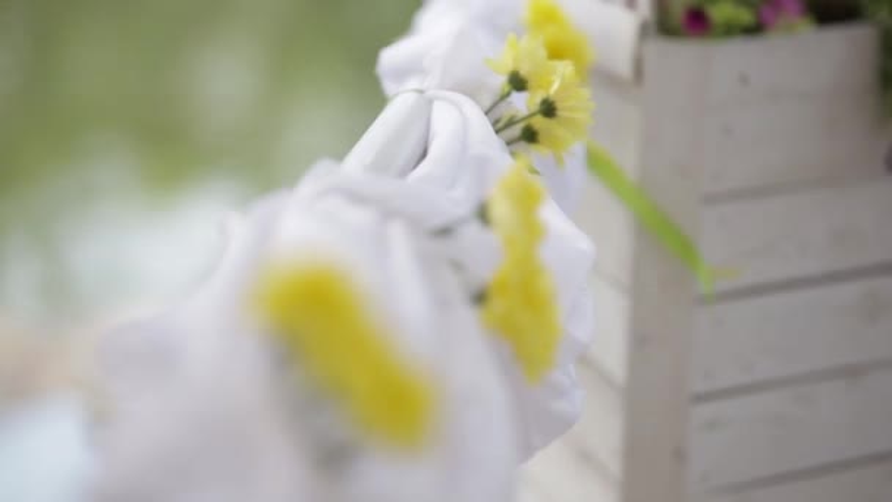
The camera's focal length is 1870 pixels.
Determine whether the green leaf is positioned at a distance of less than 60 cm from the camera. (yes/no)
No
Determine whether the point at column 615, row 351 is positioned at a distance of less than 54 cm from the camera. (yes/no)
No
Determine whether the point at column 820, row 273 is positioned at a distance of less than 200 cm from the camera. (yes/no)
Yes
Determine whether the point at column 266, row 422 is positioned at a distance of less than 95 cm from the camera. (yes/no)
Yes
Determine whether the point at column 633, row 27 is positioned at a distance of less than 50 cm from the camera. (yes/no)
No
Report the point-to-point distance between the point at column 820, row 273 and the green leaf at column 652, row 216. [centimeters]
11.3
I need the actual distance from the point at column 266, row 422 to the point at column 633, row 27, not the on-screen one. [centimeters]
49.2
